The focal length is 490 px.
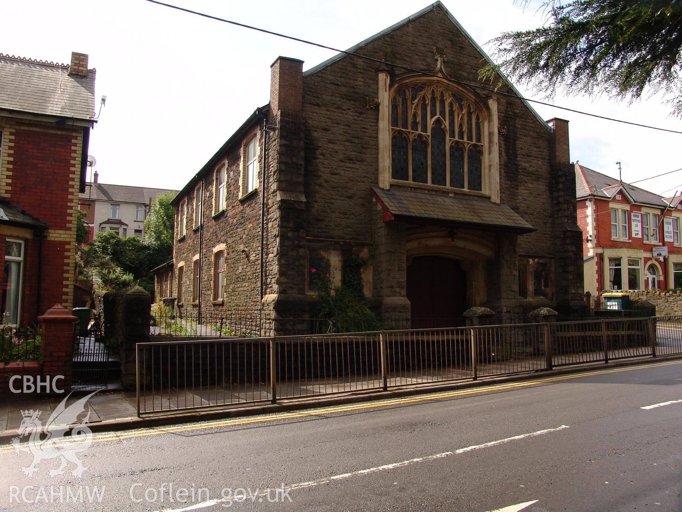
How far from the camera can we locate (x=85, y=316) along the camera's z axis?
55.9ft

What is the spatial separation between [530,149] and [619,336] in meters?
7.67

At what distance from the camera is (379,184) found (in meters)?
15.2

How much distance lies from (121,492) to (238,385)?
417 centimetres

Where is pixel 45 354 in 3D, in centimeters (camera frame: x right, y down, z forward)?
(-547, 182, 904)

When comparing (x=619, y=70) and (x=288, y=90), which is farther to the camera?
(x=288, y=90)

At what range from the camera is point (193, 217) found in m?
25.2

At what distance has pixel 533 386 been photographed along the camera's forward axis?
10.2 m

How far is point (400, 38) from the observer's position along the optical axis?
15.9 metres

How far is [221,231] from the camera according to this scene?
19.5 m

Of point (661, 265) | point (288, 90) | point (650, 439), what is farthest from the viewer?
point (661, 265)

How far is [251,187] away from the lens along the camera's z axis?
16.3 meters

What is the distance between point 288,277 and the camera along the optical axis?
13188mm

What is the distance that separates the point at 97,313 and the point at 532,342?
51.0ft

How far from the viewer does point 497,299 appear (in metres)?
16.2

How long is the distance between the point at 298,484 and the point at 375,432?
2177 millimetres

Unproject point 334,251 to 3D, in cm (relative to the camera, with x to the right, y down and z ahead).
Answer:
(-18, -14, 1427)

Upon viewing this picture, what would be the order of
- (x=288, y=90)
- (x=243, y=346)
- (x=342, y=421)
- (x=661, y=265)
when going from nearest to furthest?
(x=342, y=421) → (x=243, y=346) → (x=288, y=90) → (x=661, y=265)

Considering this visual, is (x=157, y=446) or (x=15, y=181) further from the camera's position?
(x=15, y=181)

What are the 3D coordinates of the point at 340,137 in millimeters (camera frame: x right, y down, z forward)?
(-27, -3578, 14773)

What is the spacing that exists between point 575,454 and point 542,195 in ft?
48.5

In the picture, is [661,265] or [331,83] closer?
[331,83]

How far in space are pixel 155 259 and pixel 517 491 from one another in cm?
4030
